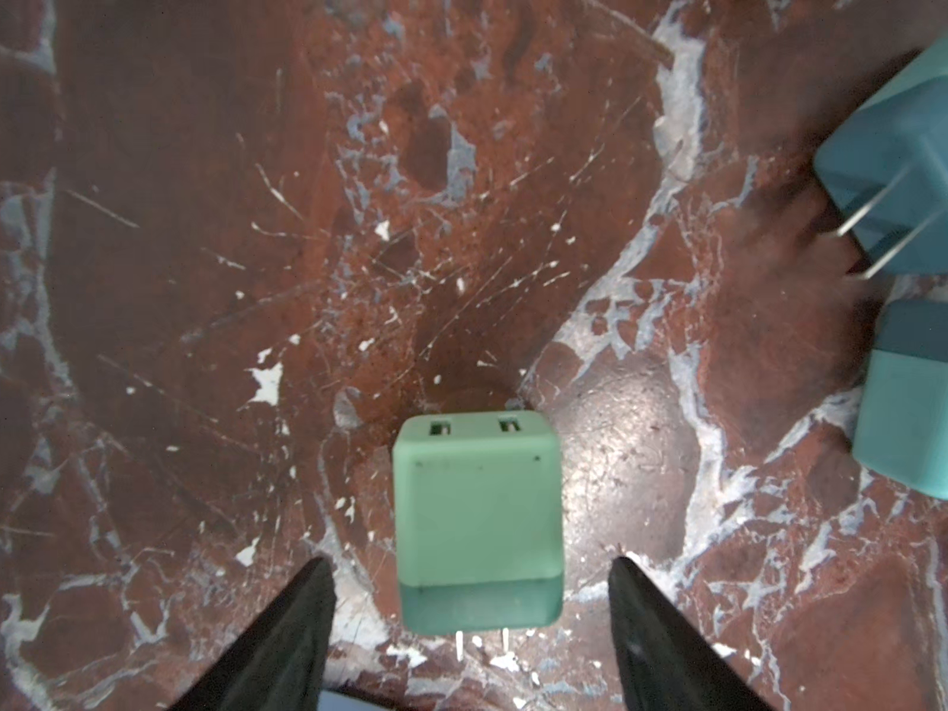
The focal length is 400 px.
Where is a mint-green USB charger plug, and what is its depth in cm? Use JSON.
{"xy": [478, 511], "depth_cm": 9.6}
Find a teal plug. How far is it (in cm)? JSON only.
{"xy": [946, 166], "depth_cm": 8.6}
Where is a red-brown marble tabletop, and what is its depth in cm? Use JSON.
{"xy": [214, 246], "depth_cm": 10.7}
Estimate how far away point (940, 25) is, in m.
0.106
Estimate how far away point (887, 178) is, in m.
0.094
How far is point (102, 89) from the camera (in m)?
0.100
